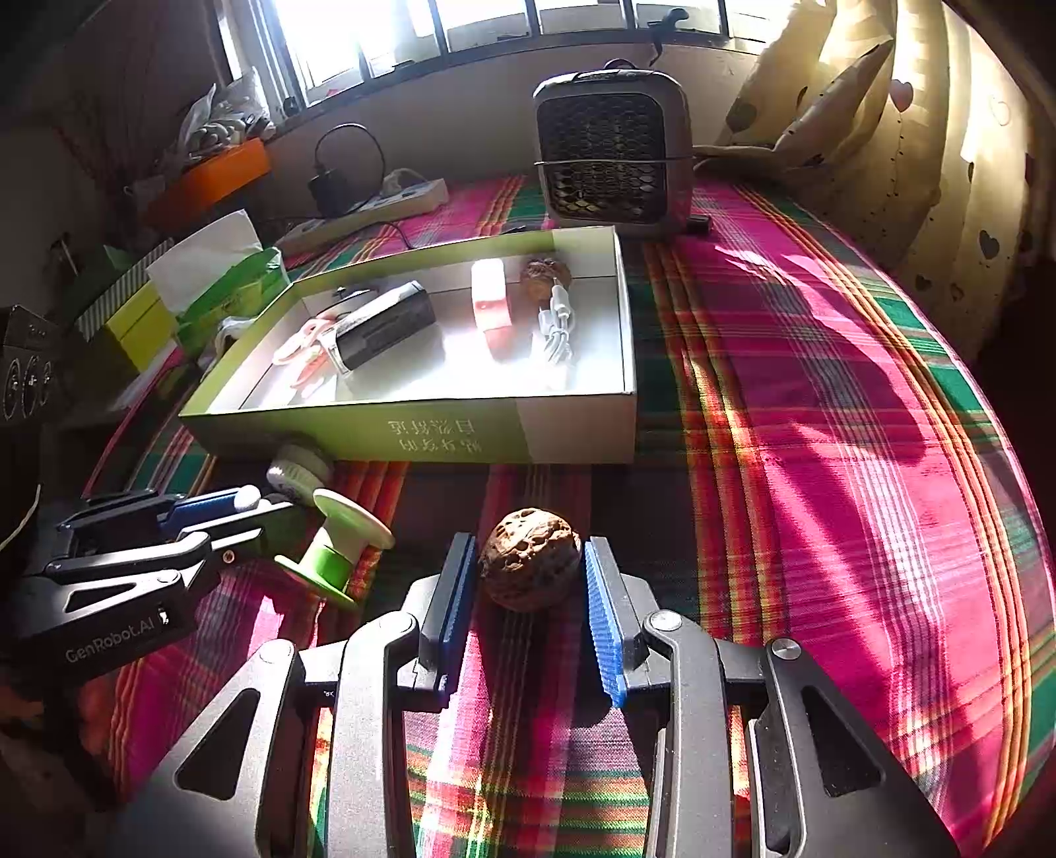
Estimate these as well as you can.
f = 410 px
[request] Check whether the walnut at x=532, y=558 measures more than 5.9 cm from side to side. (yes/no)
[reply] No
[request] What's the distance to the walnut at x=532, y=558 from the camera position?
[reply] 10.7 cm
